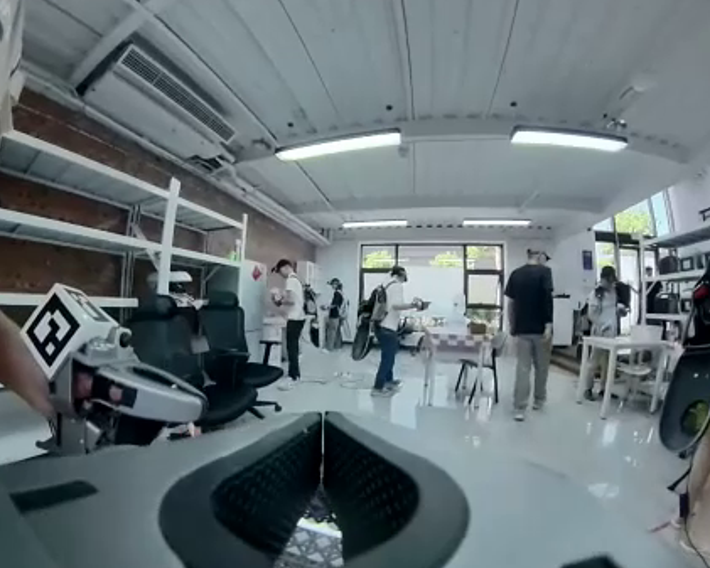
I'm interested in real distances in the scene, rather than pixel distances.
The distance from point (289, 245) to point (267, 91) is 10.7 feet.
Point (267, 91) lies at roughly 6.2 feet from the camera.
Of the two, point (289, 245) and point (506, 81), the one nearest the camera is point (506, 81).
